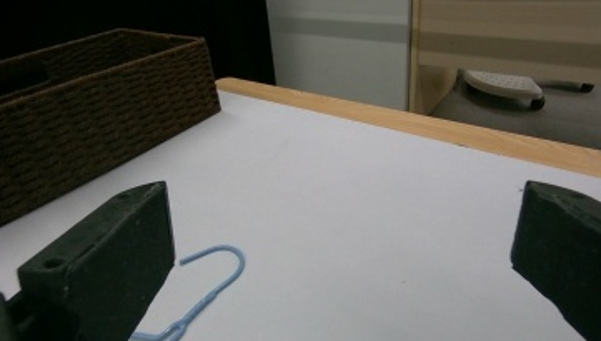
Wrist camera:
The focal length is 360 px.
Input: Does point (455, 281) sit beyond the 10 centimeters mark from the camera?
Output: yes
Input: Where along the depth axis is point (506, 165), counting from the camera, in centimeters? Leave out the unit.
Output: 38.7
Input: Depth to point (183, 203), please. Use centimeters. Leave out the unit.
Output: 40.6
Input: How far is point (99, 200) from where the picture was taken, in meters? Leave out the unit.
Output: 0.434
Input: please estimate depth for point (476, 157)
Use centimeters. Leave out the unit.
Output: 40.6
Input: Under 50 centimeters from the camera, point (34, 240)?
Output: yes
